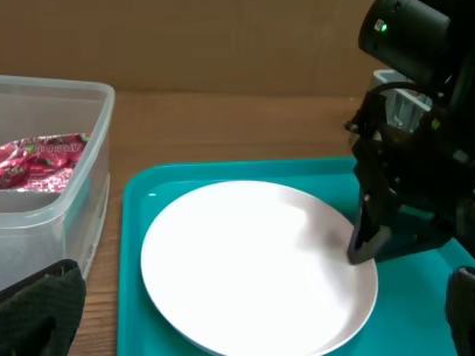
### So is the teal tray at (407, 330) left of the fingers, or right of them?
Right.

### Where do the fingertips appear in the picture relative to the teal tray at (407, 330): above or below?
Above.

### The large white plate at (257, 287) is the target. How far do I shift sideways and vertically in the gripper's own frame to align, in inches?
0.3 in to the left, 6.2 in down.

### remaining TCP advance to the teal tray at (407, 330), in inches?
4.9 in.

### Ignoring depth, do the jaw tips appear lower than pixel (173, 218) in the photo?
Yes.

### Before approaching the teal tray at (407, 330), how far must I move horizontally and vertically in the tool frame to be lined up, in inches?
4.2 in to the right, 7.0 in down.

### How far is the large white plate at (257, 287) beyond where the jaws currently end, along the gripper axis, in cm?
14.7 cm.

